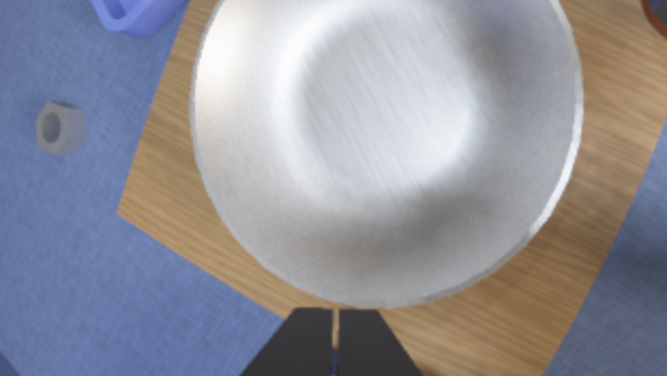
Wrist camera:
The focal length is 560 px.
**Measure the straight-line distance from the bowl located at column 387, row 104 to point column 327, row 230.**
0.067 m

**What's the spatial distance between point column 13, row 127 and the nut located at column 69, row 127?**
0.084 m

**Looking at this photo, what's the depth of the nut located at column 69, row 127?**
0.328 m

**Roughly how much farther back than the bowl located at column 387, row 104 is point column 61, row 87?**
0.086 m

